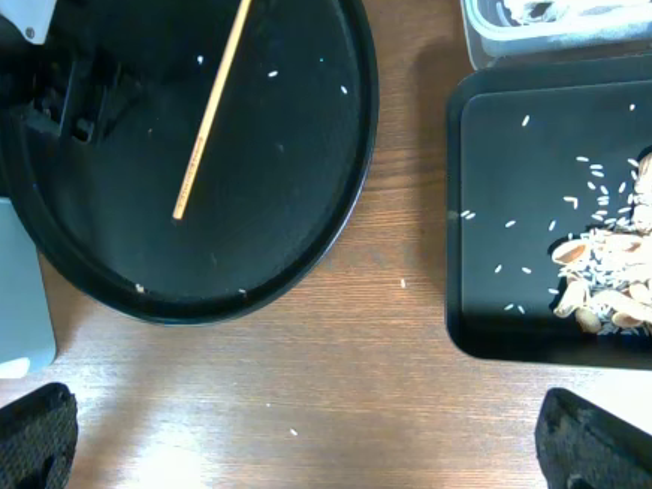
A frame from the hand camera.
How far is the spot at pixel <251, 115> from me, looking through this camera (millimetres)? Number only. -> 388
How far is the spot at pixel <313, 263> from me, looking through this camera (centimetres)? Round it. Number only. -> 38
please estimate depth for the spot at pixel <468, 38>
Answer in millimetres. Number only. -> 338
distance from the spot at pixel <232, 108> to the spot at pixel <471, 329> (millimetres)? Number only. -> 256
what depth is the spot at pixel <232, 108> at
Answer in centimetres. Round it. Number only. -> 39
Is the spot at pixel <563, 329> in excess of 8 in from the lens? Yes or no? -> yes
